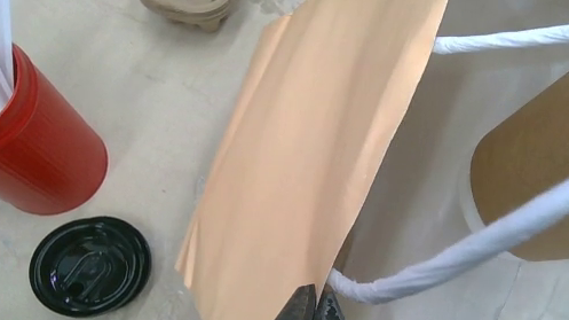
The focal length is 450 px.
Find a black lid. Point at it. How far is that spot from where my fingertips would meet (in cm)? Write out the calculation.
Where the fingertips would meet: at (315, 297), depth ≈ 14.8 cm
Black lid: at (89, 266), depth ≈ 40.0 cm
Forward = object depth − fingertip depth = 40.0 − 14.8 = 25.2 cm
Right of the fingertips ≈ -21.8 cm
Down from the fingertips ≈ 1.4 cm
Straight-line distance = √(forward² + right² + down²) = √(25.2² + (-21.8)² + 1.4²) = 33.4 cm
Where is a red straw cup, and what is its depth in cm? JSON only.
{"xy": [37, 156], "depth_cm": 35.4}
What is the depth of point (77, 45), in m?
0.496
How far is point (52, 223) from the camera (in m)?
0.436
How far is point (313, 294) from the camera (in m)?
0.133
